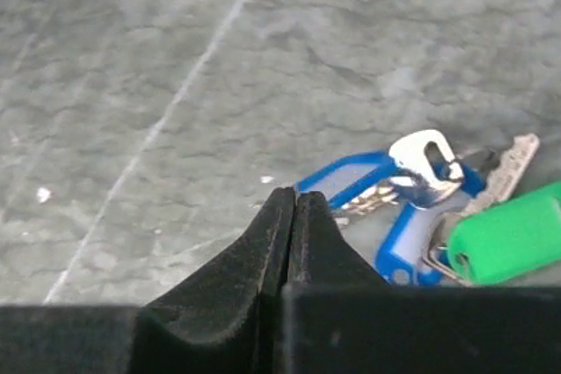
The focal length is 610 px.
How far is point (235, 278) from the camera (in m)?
0.088
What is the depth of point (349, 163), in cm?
20.2
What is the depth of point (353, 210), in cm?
20.3
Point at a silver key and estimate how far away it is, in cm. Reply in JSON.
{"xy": [503, 179], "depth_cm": 19.2}
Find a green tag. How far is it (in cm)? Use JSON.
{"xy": [532, 230], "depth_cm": 18.5}
